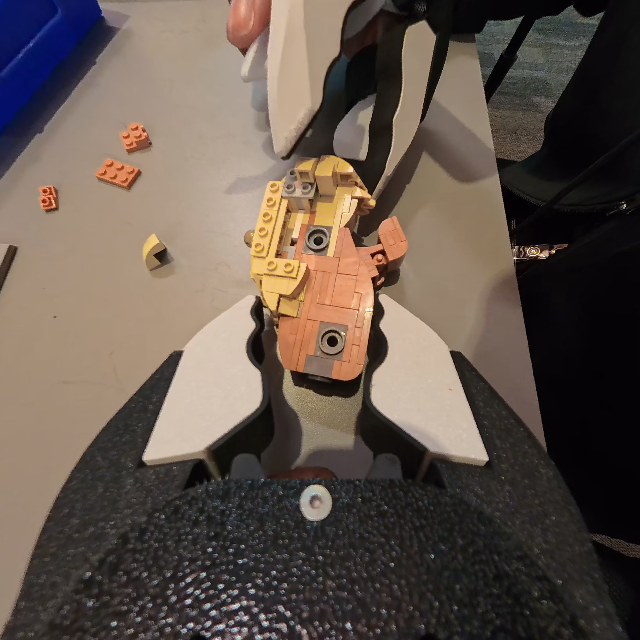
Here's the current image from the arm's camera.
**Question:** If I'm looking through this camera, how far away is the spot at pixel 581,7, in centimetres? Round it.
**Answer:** about 25 centimetres

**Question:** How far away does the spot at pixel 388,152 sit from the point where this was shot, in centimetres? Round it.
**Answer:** about 14 centimetres

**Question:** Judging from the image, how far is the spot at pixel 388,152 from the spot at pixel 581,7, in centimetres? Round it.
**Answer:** about 30 centimetres

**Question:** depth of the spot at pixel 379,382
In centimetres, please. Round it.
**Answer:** about 8 centimetres

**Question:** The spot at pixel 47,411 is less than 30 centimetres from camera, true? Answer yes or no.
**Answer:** yes

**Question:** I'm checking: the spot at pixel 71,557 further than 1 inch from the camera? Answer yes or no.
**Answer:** yes

